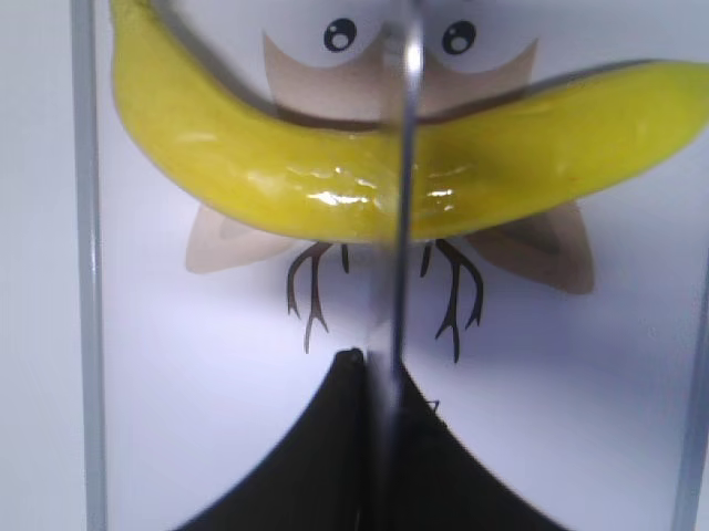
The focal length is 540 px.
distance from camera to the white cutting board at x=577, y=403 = 19 cm
